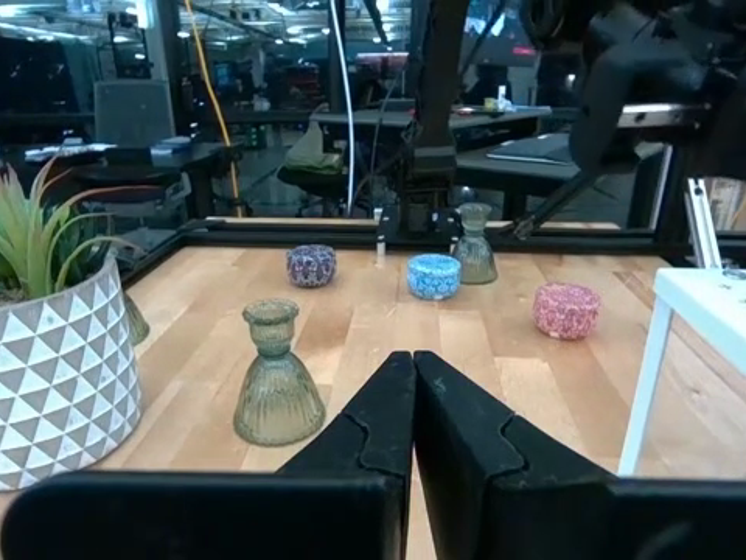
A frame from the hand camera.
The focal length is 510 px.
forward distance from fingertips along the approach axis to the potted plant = 15.9 cm.
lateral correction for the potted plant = Left.
